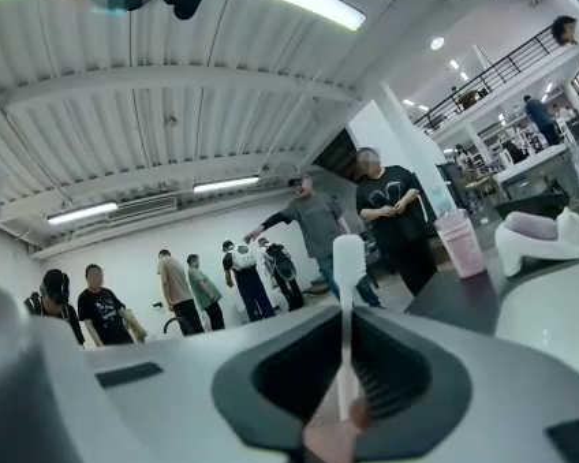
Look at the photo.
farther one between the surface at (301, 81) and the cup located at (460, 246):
The surface at (301, 81).
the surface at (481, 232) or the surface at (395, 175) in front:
The surface at (395, 175).
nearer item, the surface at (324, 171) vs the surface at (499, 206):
The surface at (499, 206).
